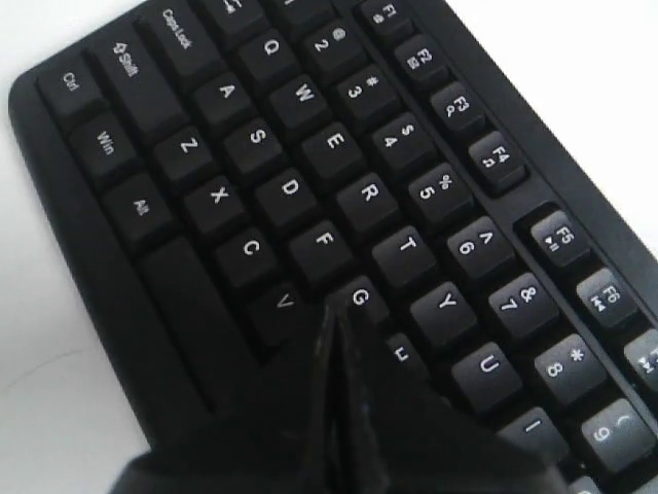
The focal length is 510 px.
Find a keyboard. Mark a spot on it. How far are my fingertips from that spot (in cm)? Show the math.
Where the fingertips would meet: at (334, 368), depth ≈ 12.0 cm
Keyboard: at (241, 162), depth ≈ 15.1 cm
Ahead = object depth - fingertip depth = 15.1 - 12.0 = 3.1 cm
Right of the fingertips ≈ -2.8 cm
Down from the fingertips ≈ -5.3 cm
Distance = sqrt(ahead^2 + right^2 + down^2) = sqrt(3.1^2 + (-2.8)^2 + (-5.3)^2) = 6.7 cm
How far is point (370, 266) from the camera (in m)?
0.143
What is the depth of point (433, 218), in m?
0.143
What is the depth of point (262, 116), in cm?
15.7
